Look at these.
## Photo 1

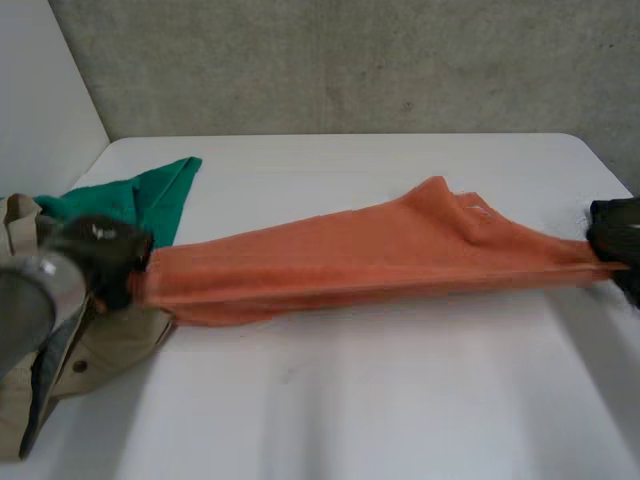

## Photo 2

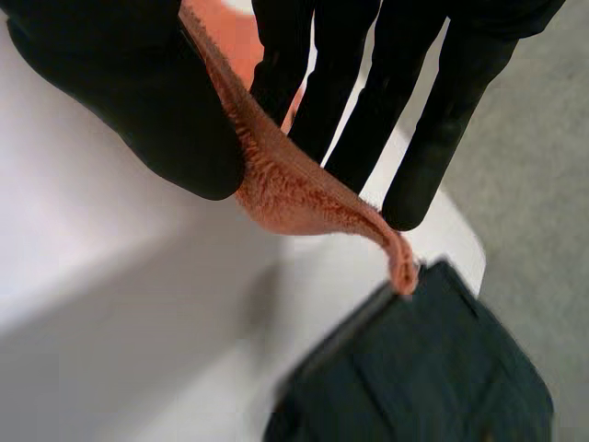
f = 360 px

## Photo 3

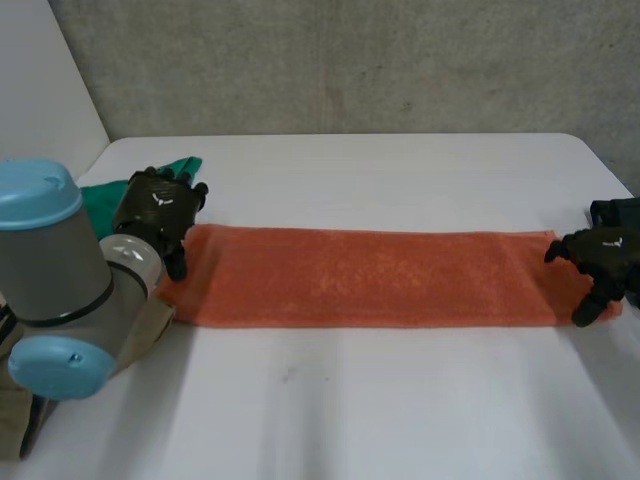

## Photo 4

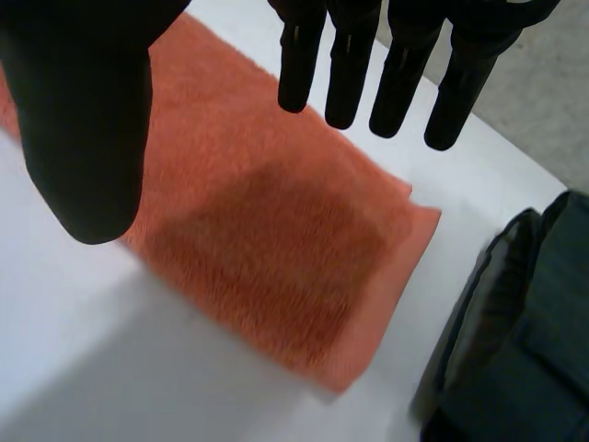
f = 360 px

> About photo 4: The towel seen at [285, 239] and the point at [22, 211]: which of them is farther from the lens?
the towel seen at [285, 239]
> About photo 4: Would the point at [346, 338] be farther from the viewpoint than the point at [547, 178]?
no
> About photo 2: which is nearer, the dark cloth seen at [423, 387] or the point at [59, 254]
the point at [59, 254]
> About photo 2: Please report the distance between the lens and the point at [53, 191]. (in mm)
208 mm
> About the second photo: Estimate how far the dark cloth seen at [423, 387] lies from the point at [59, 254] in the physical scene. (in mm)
231 mm
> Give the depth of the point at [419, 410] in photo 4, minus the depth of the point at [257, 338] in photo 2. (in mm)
-76 mm
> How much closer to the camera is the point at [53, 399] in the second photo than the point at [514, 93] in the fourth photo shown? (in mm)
389 mm
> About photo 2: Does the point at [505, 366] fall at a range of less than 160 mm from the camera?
no
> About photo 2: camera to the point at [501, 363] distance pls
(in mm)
287 mm
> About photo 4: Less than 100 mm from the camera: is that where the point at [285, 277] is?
no
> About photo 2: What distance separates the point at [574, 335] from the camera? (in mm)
638 mm
